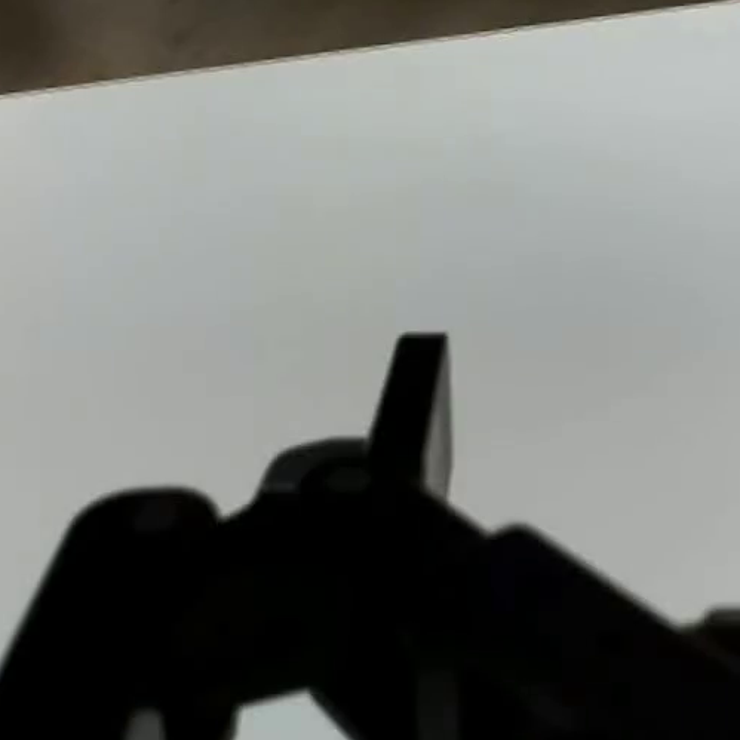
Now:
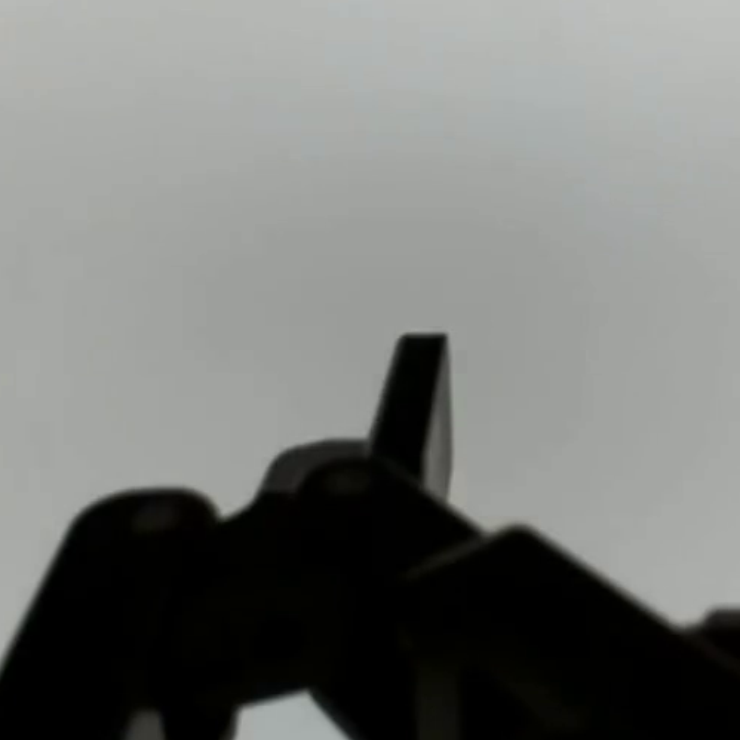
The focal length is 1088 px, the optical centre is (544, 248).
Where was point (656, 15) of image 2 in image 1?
[540, 234]
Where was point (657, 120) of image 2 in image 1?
[554, 311]
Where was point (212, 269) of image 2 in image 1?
[231, 471]
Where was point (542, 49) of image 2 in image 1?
[456, 272]
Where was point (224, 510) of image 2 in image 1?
on the gripper
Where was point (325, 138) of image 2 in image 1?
[303, 362]
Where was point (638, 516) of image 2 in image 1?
hidden
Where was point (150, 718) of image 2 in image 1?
on the gripper
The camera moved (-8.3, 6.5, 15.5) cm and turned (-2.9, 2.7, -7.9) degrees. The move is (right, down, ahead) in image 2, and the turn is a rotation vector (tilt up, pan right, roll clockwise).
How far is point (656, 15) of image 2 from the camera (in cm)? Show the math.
Match in image 1: (540, 234)
Lens distortion: small
Without the rotation = (540, 234) rotated by (2.9, -2.7, 7.9) degrees = (495, 175)
Parallax in x = 495 − 656 = -161 px
Pixels from centre = 495 − 544 = -49 px
Depth = (focal length × move right − pixels from centre × move ahead) / parallax = (1088 × (-8.3) − (-49) × 15.5) / (-161) = (-9030.4 − (-759.5)) / (-161) = -8270.9 / (-161) = 51.4 cm
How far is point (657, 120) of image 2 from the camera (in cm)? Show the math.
Match in image 1: (554, 311)
Lens distortion: small
Without the rotation = (554, 311) rotated by (2.9, -2.7, 7.9) degrees = (498, 253)
Parallax in x = 498 − 657 = -159 px
Pixels from centre = 498 − 544 = -46 px
Depth = (focal length × move right − pixels from centre × move ahead) / parallax = (1088 × (-8.3) − (-46) × 15.5) / (-159) = (-9030.4 − (-713)) / (-159) = -8317.4 / (-159) = 52.3 cm
